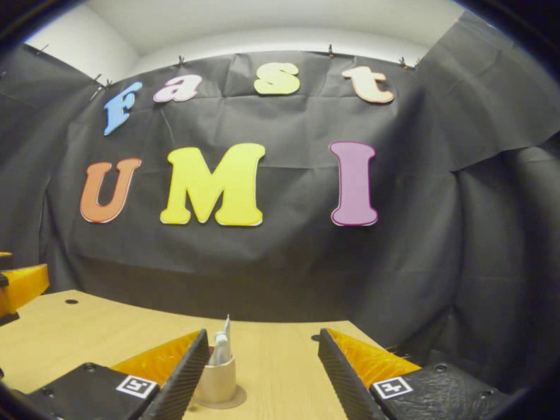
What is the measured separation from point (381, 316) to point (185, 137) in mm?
1041

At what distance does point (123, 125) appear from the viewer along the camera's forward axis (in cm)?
85.3

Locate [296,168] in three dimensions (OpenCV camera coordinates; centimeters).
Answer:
(5.6, -15.2, 72.5)

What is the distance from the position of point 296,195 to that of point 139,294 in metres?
0.682

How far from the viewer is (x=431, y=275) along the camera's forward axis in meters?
0.609

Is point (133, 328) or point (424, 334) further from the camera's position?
point (424, 334)

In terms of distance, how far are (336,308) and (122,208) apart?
891 millimetres

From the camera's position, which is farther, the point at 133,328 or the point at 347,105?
the point at 347,105

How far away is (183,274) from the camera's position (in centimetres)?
66.4

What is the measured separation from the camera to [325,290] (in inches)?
26.05

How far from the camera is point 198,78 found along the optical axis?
901 mm

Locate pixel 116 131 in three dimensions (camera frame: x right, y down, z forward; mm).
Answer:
(-800, -476, 847)

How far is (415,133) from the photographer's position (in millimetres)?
725

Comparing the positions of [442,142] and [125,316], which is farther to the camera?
[442,142]

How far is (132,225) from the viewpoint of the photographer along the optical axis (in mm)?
709

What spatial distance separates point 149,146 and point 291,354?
38.57 inches

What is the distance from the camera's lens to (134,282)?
0.653 m
